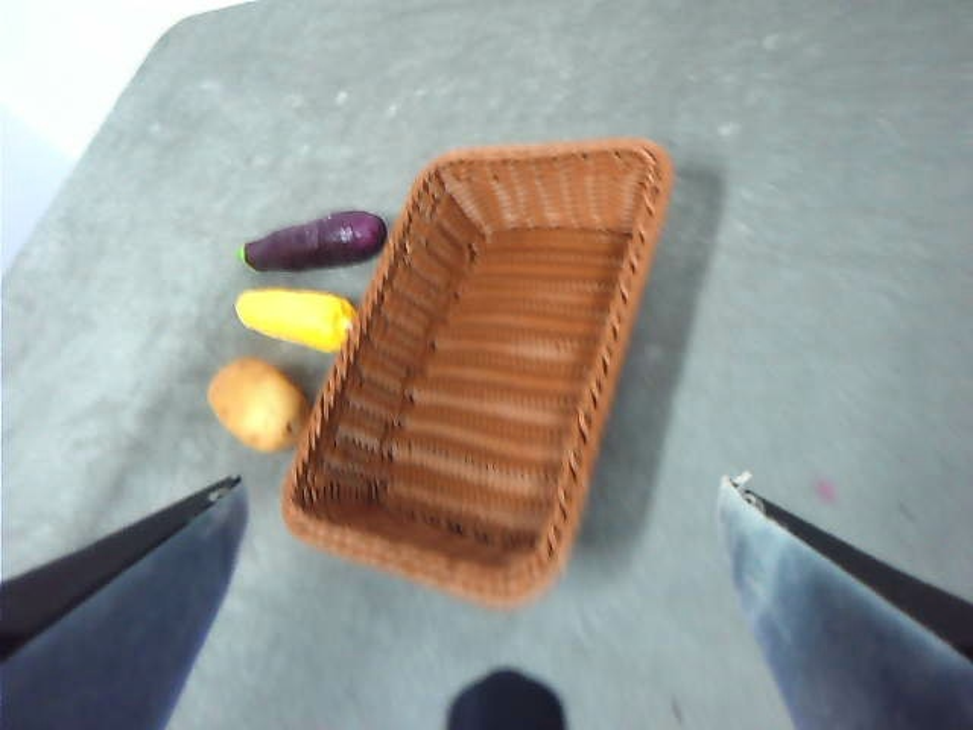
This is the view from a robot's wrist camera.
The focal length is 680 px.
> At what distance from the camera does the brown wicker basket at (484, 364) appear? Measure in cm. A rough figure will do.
48 centimetres
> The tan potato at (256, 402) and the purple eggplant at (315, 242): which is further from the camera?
the purple eggplant
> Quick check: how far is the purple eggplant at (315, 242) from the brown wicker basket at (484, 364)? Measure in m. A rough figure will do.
0.20 metres
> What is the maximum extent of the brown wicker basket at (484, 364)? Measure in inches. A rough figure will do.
11 inches
